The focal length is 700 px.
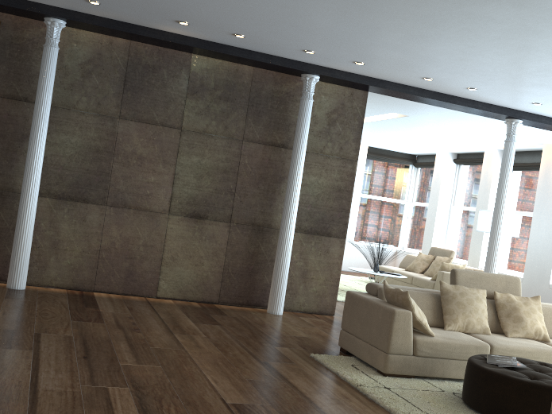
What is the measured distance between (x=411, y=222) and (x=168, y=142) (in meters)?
9.93

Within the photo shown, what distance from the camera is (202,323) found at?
23.4ft

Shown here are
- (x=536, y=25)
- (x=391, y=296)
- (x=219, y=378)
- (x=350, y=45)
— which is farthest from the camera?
(x=350, y=45)

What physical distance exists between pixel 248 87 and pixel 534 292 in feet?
21.5

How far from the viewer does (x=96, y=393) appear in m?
4.29

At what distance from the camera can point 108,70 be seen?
26.2 feet

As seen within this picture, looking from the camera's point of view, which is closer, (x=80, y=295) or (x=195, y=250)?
(x=80, y=295)

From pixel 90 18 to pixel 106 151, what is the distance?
4.79 feet

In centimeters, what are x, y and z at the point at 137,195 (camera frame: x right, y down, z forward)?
(-159, -14, 816)

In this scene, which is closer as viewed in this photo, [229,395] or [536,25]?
[229,395]

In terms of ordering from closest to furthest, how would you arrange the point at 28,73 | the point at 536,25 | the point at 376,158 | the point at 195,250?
the point at 536,25
the point at 28,73
the point at 195,250
the point at 376,158

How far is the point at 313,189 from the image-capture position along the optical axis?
28.9 ft

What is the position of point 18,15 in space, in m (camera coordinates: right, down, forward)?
(-2.76, -2.05, 7.61)

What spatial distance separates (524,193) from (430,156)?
11.9 ft

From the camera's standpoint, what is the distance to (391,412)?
481 centimetres

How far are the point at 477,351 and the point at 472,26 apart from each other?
276cm

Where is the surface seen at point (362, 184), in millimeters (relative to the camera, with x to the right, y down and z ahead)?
(2073, -531, 16834)

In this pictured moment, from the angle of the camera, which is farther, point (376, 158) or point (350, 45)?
point (376, 158)

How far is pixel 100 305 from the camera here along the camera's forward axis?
7.30 m

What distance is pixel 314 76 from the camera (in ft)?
27.6

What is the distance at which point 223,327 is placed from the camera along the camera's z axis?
7069 mm

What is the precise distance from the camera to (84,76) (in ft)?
26.0

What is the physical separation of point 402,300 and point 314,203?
308 centimetres
